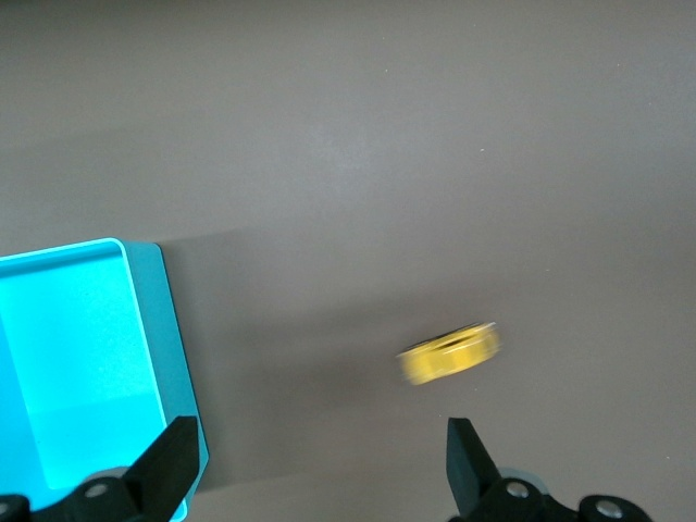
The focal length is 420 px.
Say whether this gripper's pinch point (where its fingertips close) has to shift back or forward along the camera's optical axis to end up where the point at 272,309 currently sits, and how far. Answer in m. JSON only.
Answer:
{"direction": "forward", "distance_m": 0.367}

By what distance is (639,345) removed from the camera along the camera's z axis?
1.766ft

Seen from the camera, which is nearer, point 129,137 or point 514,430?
point 129,137

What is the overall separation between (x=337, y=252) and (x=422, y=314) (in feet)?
0.435

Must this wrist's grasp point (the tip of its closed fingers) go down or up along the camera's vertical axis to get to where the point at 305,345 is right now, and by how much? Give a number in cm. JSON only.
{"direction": "down", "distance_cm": 3.9}

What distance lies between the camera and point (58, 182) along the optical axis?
0.513 metres

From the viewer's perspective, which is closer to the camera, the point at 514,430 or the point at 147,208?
the point at 147,208

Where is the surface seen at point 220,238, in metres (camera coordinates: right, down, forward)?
(-0.162, -0.033, 0.521)

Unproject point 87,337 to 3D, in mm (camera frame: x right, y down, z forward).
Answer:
(-332, 91, 526)

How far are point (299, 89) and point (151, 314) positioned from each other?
0.310 m

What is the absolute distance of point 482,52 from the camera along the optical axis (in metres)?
0.498

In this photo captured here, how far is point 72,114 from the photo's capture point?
0.504m

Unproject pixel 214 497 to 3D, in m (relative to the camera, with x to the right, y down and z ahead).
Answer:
(-0.182, 0.310, 0.558)

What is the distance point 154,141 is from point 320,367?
1.130 ft

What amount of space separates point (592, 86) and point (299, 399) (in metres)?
0.529

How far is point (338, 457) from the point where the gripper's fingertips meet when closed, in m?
0.433

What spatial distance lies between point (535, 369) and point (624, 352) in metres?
0.117

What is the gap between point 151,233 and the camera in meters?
0.520

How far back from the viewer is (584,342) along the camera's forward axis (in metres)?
0.538

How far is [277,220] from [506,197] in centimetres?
28.2

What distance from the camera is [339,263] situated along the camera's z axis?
52.5 cm

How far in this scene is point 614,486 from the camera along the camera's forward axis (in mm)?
557

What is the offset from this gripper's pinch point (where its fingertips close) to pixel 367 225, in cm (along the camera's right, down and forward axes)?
(3.0, -11.2, 35.6)

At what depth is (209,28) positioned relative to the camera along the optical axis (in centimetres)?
49.3
